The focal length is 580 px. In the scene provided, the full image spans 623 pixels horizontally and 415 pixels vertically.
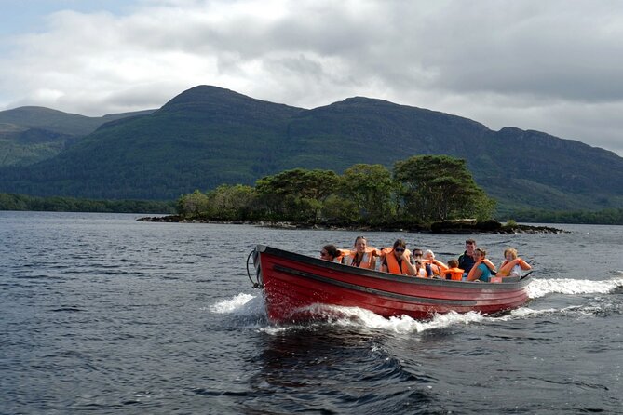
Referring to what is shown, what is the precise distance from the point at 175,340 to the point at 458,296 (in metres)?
9.22

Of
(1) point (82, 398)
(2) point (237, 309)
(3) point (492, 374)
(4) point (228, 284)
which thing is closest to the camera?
(1) point (82, 398)

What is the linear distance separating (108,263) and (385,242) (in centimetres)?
3731

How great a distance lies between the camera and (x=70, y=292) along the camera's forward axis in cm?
2286

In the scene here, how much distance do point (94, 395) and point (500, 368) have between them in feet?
27.8

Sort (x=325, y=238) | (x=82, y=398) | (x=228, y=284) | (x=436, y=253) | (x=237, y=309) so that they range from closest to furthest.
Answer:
1. (x=82, y=398)
2. (x=237, y=309)
3. (x=228, y=284)
4. (x=436, y=253)
5. (x=325, y=238)

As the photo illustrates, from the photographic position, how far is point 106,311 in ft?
62.3

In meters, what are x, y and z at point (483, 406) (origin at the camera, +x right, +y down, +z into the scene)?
(3.05, 3.52, 10.33)

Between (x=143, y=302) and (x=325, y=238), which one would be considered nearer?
(x=143, y=302)

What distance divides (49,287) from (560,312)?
20167mm

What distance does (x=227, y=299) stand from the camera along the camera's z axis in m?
22.3

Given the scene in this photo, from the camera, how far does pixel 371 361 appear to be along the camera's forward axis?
43.7 ft

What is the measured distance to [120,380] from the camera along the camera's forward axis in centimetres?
1155

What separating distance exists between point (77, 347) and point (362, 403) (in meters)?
7.51

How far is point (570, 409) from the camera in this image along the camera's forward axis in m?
10.2

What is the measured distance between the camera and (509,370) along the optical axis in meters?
12.8

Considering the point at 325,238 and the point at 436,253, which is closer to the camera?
the point at 436,253

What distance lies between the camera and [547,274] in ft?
118

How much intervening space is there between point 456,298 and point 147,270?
18544 millimetres

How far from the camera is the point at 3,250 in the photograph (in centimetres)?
4191

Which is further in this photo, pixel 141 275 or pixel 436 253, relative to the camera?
pixel 436 253

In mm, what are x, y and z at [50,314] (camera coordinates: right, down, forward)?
(-8157, 3336, 18266)

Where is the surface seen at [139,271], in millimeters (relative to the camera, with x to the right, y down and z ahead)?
(-9152, 3389, 31016)
